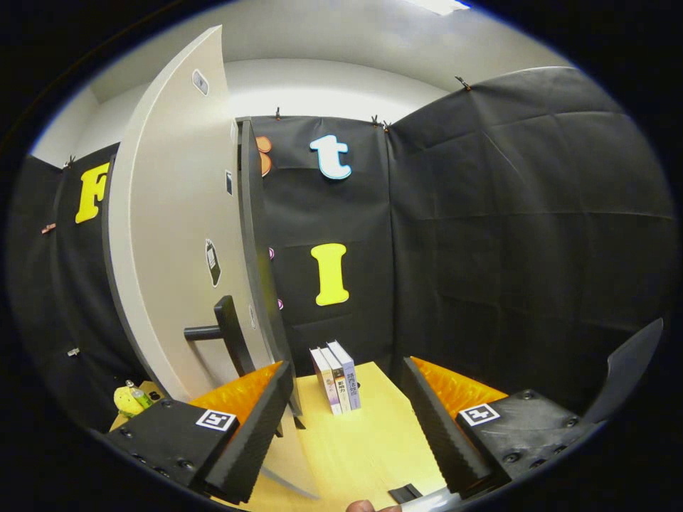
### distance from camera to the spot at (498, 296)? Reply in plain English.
Estimated at 27.4 inches.

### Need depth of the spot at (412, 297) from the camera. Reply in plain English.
Depth: 43.3 inches.

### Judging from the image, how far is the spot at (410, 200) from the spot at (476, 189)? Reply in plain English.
I'd say 14.2 inches.

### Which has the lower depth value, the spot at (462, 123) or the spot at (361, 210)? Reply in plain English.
The nearer one is the spot at (462, 123).

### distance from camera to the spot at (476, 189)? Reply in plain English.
29.1 inches from the camera.

